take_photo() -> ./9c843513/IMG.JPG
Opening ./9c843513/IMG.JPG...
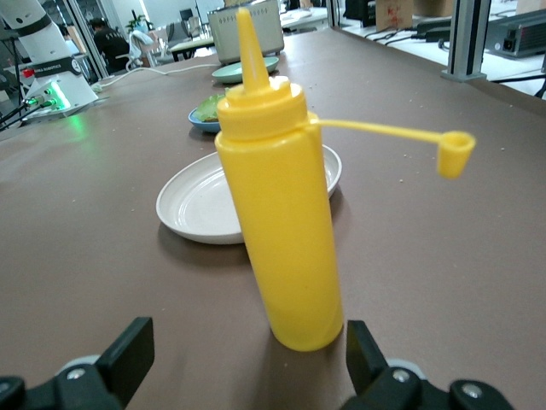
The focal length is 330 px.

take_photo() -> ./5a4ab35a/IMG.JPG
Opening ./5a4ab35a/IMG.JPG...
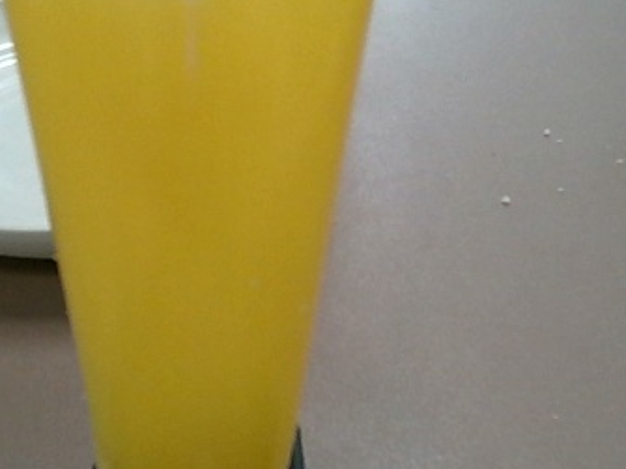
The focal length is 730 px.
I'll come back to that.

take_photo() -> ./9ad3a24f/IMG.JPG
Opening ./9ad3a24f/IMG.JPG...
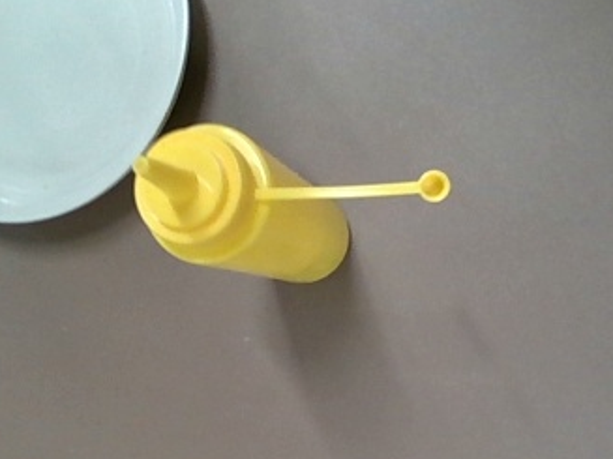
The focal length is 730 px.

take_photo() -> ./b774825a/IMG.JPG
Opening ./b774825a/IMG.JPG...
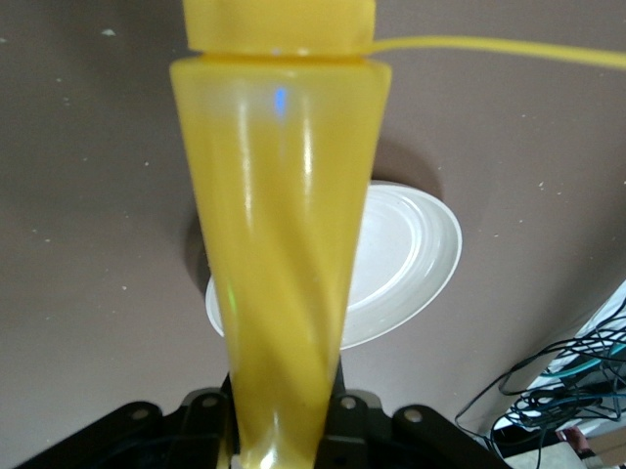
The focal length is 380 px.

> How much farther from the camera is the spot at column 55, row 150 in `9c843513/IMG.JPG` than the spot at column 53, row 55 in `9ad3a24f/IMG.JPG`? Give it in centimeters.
26.5
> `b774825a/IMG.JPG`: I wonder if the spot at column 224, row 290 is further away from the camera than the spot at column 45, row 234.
No
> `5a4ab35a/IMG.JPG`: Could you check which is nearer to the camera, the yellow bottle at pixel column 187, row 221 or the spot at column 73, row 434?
yellow bottle at pixel column 187, row 221
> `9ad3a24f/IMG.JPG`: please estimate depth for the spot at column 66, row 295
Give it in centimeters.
41.1
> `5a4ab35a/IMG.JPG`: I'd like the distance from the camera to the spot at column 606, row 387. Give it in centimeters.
19.9
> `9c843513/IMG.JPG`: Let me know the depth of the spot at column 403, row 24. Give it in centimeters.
118.8
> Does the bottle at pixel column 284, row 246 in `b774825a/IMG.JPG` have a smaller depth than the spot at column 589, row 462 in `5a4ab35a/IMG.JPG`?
Yes
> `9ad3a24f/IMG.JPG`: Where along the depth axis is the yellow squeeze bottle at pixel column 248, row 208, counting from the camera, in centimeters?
24.0
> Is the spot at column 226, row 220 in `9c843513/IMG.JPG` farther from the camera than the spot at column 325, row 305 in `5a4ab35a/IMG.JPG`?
Yes
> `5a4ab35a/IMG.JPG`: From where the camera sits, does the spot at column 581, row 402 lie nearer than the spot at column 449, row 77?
Yes
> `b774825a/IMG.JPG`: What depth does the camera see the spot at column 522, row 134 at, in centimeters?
27.2
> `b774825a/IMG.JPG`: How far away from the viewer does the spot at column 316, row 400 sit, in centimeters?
10.9
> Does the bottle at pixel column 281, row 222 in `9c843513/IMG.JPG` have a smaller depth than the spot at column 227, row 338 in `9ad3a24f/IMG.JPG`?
Yes
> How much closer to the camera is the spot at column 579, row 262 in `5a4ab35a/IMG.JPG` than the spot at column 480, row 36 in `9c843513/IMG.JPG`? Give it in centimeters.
30.4
